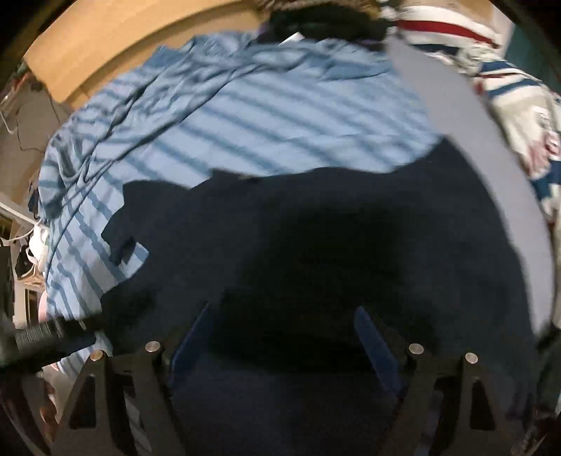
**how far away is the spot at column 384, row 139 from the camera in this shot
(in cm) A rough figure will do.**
21cm

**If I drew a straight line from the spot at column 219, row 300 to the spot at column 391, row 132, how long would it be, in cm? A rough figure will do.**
27cm

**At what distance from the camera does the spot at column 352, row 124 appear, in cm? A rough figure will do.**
22cm

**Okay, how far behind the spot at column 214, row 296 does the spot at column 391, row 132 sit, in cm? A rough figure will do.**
5cm

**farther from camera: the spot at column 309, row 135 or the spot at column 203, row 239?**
the spot at column 309, row 135

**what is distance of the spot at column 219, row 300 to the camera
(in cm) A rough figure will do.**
17cm

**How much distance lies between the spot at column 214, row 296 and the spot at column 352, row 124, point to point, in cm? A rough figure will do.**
24cm

